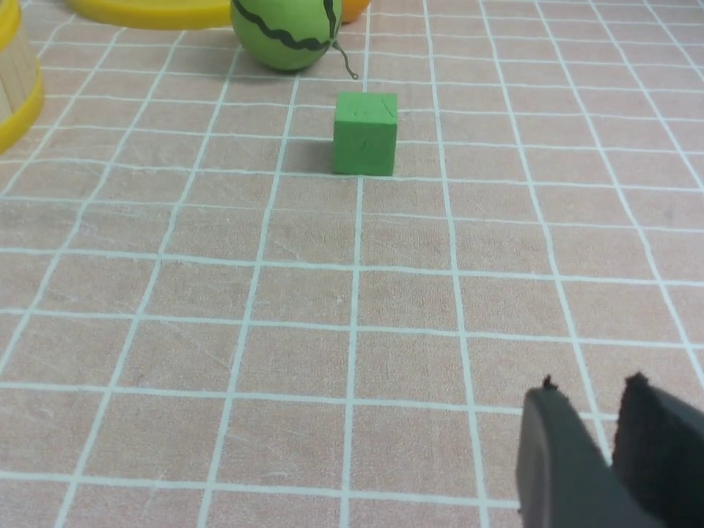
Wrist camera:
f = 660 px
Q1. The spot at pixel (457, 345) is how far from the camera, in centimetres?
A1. 29.2 centimetres

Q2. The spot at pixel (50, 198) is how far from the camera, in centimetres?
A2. 36.3 centimetres

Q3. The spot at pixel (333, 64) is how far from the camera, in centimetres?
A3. 49.8 centimetres

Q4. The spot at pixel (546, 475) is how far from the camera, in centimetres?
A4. 8.5 centimetres

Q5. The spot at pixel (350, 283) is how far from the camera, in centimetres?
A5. 31.9 centimetres

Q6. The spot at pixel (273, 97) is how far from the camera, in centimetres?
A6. 45.8 centimetres

